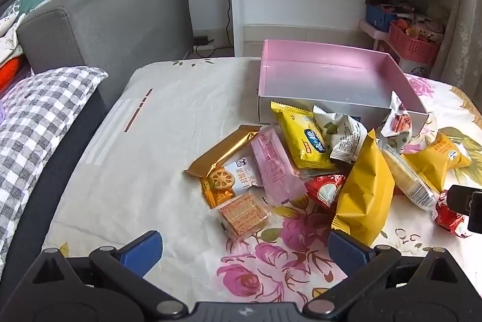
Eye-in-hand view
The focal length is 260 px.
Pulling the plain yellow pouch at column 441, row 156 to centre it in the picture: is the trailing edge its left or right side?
right
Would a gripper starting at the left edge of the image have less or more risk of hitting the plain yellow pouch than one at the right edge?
less
